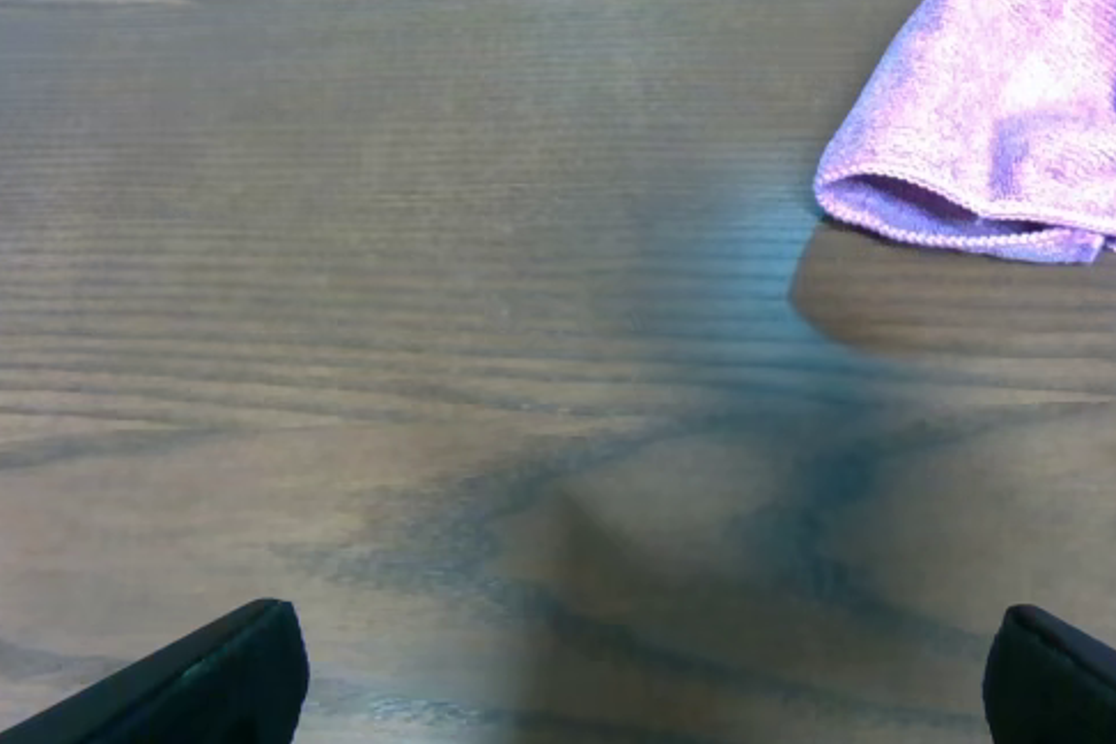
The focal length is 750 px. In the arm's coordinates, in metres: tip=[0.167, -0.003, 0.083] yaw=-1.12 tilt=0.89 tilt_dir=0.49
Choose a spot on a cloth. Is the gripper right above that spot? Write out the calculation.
Cloth: at (1087, 88)
Spot straight below the gripper: (646, 681)
Offset right in the picture ~ 0.136 m
Offset up in the picture ~ 0.171 m
Picture right, in the arm's axes = (cos(yaw), sin(yaw)) = (cos(-1.12), sin(-1.12)) = (0.436, -0.900)
Picture up, in the arm's axes = (-sin(yaw), cos(yaw)) = (0.900, 0.436)
Move = offset right * picture right + offset up * picture up = 0.136 * (0.436, -0.900) + 0.171 * (0.900, 0.436) = (0.213, -0.048) m
Target = tip + move = (0.167, -0.003) + (0.213, -0.048) = (0.380, -0.051) m
Length of the move = sqrt(0.213**2 + (-0.048)**2) = 0.218 m
Lined up (within 0.02 m)? 0.218 >= 0.02, so no
